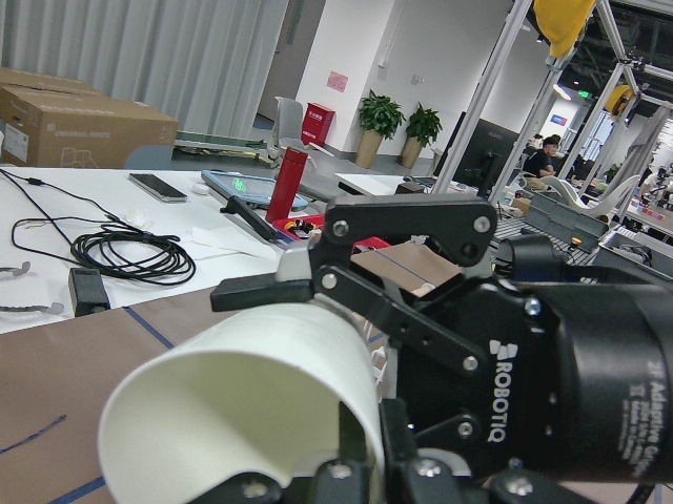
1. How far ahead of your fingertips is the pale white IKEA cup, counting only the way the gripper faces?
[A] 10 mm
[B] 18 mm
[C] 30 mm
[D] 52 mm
[C]
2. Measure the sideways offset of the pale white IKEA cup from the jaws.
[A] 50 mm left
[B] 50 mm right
[A]
